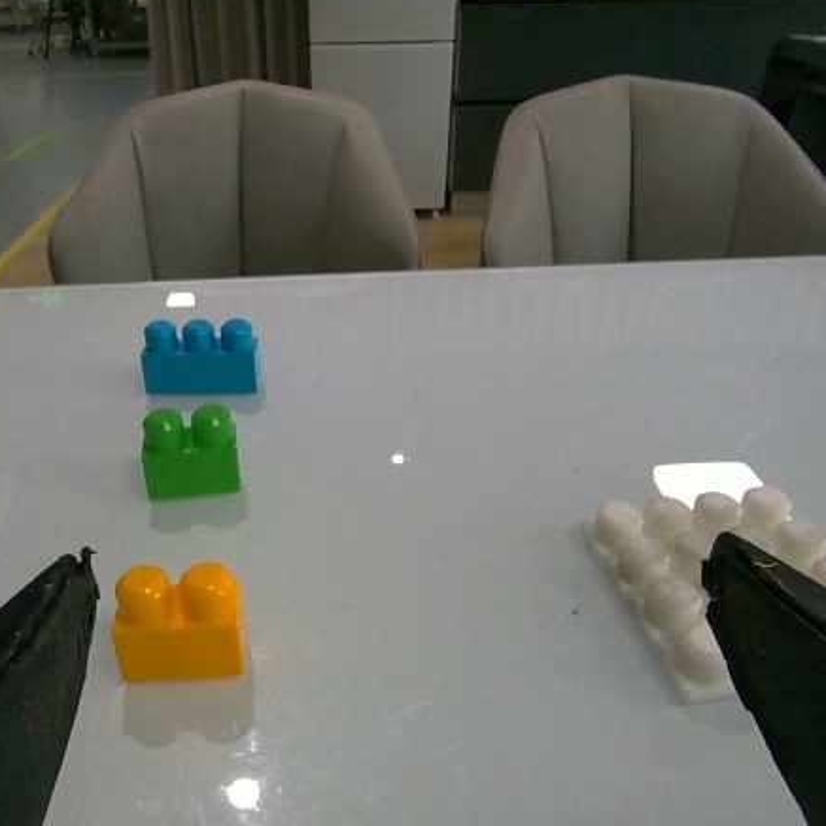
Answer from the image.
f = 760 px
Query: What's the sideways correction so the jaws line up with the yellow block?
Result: left: 75 mm
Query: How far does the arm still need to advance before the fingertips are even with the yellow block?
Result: 183 mm
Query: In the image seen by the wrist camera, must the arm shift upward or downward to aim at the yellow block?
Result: down
